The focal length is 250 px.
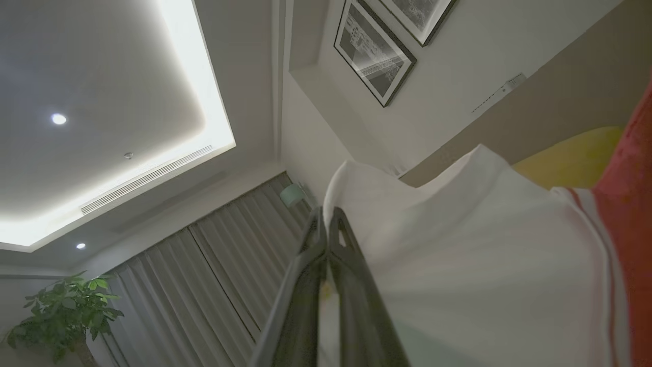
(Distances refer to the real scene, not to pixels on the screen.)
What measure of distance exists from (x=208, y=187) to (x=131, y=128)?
1.385 meters

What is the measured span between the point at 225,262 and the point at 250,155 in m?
1.456

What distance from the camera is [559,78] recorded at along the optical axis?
2.293ft

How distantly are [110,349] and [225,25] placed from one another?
142.80 inches

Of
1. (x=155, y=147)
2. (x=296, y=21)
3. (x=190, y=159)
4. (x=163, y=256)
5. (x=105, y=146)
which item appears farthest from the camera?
(x=163, y=256)

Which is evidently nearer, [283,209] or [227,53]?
[227,53]

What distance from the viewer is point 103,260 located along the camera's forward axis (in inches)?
116.57

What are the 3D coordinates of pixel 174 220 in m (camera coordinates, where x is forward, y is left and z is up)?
(3.260, 2.012, -0.358)

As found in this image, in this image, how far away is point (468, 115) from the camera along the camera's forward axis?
4.149 feet

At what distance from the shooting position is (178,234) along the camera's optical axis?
3.260 metres

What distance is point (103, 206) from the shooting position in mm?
2454

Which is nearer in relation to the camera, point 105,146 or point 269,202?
point 105,146

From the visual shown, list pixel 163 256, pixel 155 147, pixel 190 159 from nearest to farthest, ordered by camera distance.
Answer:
pixel 155 147
pixel 190 159
pixel 163 256

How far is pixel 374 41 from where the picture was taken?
1463mm

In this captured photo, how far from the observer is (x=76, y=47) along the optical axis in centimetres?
135.9

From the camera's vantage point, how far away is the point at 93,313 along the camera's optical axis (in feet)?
7.165

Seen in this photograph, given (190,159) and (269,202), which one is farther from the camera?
(269,202)

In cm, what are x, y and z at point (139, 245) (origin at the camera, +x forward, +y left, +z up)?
(308.8, 236.6, -66.1)

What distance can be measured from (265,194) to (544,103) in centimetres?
330.6

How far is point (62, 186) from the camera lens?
2.088 m

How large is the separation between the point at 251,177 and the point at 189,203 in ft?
2.945

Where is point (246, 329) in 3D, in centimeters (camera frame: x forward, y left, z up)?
(304.8, 99.1, -168.7)

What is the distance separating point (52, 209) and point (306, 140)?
97.99 inches
